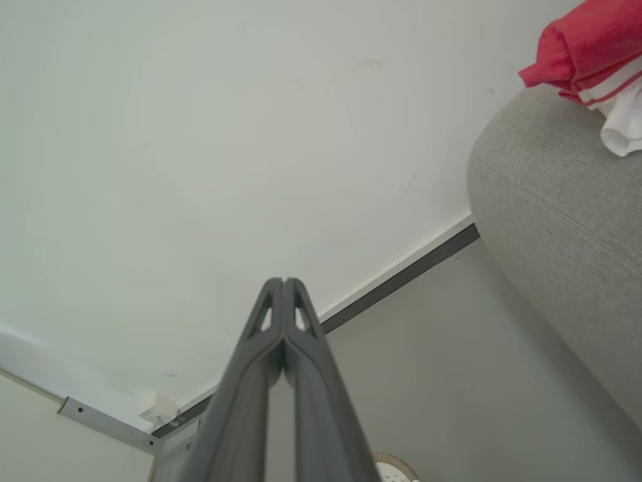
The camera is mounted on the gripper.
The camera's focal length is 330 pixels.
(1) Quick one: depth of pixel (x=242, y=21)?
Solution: Depth: 471 millimetres.
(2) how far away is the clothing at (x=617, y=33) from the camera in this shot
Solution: Estimated at 191 millimetres.
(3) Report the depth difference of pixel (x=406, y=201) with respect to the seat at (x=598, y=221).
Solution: Pixel (x=406, y=201) is farther by 425 millimetres.
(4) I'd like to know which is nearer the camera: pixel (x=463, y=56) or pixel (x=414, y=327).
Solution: Should be pixel (x=463, y=56).
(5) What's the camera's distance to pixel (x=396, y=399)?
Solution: Estimated at 582 millimetres.
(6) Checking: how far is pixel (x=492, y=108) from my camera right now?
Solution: Its depth is about 578 millimetres.
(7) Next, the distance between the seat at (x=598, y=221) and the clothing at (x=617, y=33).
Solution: Just about 113 millimetres.
